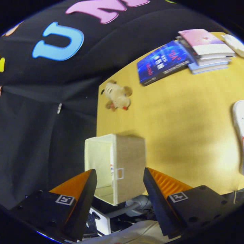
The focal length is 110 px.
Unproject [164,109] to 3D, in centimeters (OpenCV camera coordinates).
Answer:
(16.5, -5.8, 40.9)

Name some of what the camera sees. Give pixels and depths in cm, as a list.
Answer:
- beige fabric storage box [130,162]: 34.6 cm
- yellow table [188,115]: 33.3 cm
- blue book [162,63]: 38.1 cm
- small plush toy [117,95]: 55.8 cm

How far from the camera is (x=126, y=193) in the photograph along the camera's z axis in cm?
28.9

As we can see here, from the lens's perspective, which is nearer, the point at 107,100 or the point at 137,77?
the point at 137,77

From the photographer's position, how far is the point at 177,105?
1.214ft

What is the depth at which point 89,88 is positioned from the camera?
1012 millimetres

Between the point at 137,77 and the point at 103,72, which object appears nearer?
the point at 137,77

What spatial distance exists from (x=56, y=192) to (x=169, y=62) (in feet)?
1.677

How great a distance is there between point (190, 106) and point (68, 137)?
3.422ft

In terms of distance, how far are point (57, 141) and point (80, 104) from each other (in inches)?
20.22

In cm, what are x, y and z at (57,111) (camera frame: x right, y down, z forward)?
(-67.7, -13.6, 103.7)

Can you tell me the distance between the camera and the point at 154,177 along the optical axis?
0.370ft

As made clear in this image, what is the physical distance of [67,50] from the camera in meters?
0.518

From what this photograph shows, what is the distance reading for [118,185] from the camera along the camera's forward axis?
0.279 meters

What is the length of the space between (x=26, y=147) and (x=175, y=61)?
4.145 ft

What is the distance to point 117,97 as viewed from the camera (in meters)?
0.554

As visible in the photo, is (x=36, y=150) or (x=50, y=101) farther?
(x=50, y=101)

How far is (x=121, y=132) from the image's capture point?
1.839 ft
